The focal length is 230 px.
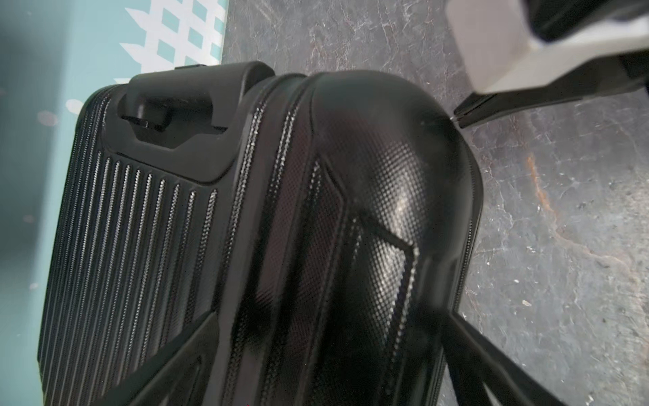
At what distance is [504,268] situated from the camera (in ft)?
0.731

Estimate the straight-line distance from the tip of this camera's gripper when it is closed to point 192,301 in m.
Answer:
0.079

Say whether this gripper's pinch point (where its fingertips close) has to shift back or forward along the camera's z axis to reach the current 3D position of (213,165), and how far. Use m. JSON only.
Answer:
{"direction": "forward", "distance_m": 0.026}

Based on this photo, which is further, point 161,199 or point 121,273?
point 121,273

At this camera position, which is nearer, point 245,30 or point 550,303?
point 550,303

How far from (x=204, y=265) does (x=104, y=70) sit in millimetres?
473

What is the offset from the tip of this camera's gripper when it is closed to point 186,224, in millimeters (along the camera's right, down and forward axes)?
(-83, -36, 39)

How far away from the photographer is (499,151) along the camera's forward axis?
0.233 meters

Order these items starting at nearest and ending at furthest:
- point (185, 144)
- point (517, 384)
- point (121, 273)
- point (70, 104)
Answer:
point (517, 384) < point (185, 144) < point (121, 273) < point (70, 104)

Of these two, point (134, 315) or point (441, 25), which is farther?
point (441, 25)

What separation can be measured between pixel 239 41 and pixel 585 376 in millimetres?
647

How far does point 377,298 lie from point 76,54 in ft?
1.812

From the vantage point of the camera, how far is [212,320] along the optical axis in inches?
3.69

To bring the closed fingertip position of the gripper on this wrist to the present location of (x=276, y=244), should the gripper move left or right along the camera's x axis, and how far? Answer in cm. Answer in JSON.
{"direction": "left", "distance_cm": 2.0}

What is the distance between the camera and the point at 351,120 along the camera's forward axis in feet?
0.272

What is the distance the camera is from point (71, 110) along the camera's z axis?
14.04 inches

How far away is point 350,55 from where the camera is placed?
330mm

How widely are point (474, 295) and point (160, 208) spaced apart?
0.289m

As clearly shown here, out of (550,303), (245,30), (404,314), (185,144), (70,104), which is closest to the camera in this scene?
(404,314)

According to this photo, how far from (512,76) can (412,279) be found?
0.211ft

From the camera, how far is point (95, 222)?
0.647 feet

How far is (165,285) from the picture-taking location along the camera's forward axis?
0.463ft

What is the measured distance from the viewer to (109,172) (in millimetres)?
194

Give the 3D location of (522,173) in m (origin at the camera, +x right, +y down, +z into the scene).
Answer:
(0.193, -0.023, 0.223)

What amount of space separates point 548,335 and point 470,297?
63mm

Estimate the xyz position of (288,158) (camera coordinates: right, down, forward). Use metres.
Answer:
(-0.015, -0.015, 0.090)

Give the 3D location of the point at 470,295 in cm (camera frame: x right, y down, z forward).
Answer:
(14.9, 9.5, 23.5)
